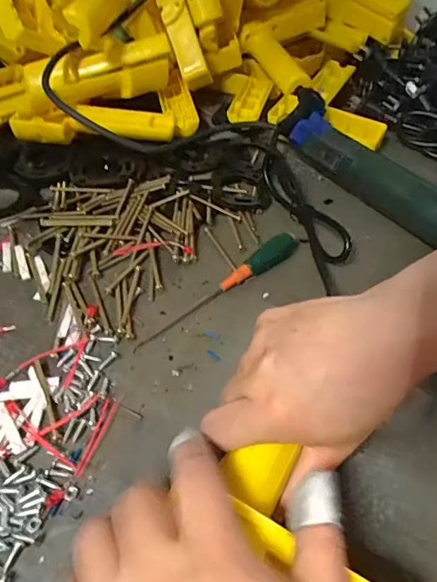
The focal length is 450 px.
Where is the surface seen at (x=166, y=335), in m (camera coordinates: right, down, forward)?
(-0.036, 0.030, 0.308)

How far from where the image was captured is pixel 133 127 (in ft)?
1.405

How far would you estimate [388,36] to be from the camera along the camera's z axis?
0.510 m

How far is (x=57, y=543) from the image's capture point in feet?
0.732

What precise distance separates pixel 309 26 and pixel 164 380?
1.609ft

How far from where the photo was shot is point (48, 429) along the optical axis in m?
0.255

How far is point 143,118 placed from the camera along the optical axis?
431mm

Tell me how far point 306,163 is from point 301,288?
0.178m

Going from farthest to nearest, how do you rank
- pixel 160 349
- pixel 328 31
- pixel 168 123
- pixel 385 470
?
pixel 328 31 > pixel 168 123 > pixel 160 349 > pixel 385 470

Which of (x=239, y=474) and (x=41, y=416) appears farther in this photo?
(x=41, y=416)

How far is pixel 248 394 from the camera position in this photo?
213 mm

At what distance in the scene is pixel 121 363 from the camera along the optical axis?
29.1 cm

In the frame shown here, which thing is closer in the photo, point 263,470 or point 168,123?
point 263,470

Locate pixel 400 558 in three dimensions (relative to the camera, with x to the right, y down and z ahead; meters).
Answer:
(0.091, 0.133, 0.223)

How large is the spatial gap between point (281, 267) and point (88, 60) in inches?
11.79

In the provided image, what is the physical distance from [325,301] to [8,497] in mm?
195

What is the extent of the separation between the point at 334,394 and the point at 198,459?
2.64 inches

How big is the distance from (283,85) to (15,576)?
19.11 inches

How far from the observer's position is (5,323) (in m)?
0.308

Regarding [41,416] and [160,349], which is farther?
[160,349]

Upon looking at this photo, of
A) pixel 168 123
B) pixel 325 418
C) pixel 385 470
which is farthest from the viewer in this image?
pixel 168 123

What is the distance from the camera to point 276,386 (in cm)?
20.6

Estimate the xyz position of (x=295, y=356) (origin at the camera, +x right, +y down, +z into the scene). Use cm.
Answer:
(3.6, 3.1, 21.2)
